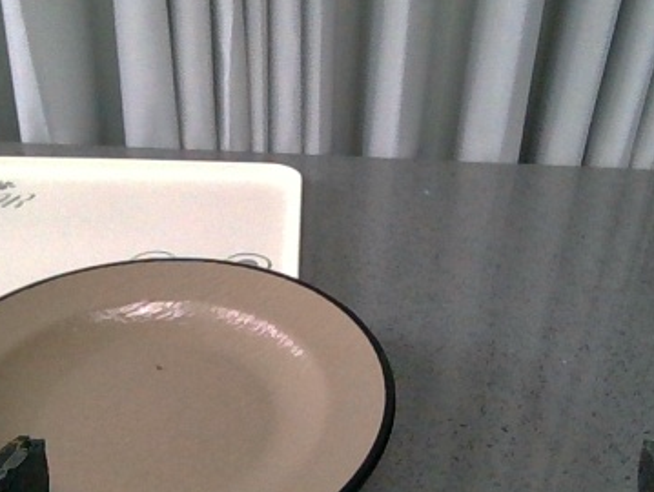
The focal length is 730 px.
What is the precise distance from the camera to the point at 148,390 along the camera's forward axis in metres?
0.35

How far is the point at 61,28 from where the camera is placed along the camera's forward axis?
69.3cm

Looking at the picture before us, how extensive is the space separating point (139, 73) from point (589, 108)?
0.43 m

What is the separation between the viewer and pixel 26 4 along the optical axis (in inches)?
26.33

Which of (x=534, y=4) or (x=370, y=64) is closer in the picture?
(x=534, y=4)

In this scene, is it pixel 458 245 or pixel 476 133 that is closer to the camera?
pixel 458 245

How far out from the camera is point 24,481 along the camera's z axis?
0.279 ft

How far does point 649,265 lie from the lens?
1.824ft

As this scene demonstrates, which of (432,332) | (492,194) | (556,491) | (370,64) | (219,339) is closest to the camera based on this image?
(556,491)

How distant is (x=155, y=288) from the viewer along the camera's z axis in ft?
1.32

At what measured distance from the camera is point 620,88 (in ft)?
2.31

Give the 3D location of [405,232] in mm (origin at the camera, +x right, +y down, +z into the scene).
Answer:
(61, -10, 584)

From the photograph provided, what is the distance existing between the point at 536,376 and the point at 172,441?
21.5cm

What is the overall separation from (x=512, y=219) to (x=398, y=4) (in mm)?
224

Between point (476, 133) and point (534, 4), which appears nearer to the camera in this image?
point (534, 4)

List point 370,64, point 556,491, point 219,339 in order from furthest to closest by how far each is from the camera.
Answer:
1. point 370,64
2. point 219,339
3. point 556,491

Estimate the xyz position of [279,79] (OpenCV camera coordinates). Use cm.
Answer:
(-4.6, -15.9, 70.4)

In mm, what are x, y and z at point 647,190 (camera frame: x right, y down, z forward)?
(289, -49, 684)

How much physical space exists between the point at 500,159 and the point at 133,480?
1.759 ft

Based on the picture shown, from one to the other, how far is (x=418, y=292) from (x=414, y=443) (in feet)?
0.51

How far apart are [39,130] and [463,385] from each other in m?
0.53

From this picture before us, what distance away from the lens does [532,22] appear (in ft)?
2.21

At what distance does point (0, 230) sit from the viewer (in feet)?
1.80
